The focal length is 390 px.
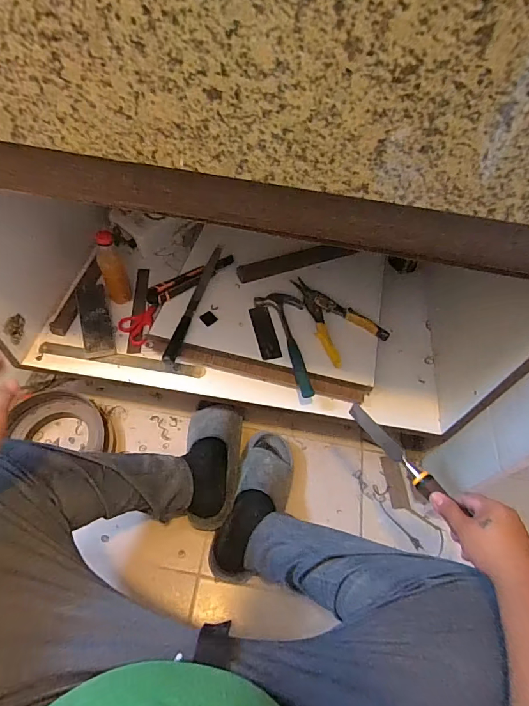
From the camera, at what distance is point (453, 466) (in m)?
0.76

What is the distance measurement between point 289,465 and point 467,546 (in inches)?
16.02

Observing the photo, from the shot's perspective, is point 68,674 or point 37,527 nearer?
point 68,674

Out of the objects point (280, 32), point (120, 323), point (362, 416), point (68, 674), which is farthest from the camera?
point (120, 323)

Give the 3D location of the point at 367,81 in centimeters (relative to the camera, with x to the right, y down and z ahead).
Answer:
(7.5, -19.7, 28.6)

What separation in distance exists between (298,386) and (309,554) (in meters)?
0.29

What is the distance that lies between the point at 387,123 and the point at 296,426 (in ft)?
2.34

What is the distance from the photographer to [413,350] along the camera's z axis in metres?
0.89

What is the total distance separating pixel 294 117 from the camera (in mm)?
313

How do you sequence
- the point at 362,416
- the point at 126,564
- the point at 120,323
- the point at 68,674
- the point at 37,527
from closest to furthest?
the point at 68,674 < the point at 37,527 < the point at 362,416 < the point at 126,564 < the point at 120,323

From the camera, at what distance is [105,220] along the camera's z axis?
95.2 centimetres

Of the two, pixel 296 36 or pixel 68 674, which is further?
pixel 68 674

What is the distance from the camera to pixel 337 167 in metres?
0.34

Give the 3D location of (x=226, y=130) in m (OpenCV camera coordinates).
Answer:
(-0.032, -0.186, 0.329)

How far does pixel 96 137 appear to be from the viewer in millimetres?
353

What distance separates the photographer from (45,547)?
44.6 cm

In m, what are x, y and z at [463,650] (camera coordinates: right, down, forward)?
(0.214, 0.320, 0.425)

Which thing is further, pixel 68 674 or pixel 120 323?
pixel 120 323

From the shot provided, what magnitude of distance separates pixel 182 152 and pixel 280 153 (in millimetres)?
88

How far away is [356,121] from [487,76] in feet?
0.30

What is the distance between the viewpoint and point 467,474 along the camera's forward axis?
712 mm

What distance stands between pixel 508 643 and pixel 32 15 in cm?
69.6

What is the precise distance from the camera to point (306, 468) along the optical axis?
88.4 cm
